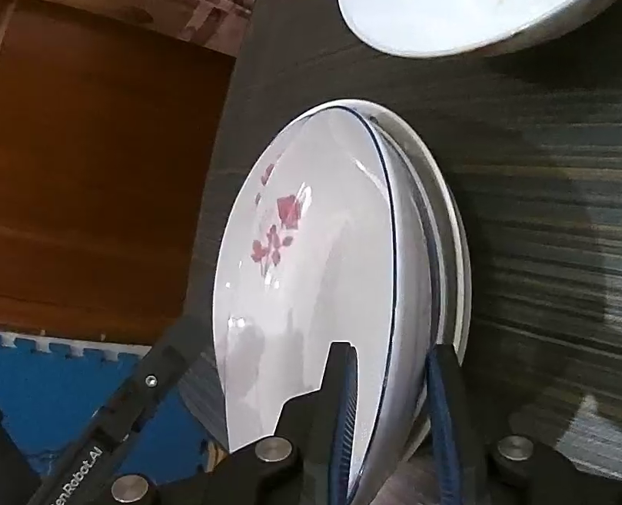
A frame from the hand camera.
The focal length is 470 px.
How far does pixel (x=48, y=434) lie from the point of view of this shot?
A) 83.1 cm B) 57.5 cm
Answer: A)
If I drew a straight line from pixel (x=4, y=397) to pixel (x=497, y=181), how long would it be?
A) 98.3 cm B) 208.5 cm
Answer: A)
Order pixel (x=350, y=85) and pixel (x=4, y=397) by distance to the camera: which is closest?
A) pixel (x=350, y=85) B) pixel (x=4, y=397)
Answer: A)
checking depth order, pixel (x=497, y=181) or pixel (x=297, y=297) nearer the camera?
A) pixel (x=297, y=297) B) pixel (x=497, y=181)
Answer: B)
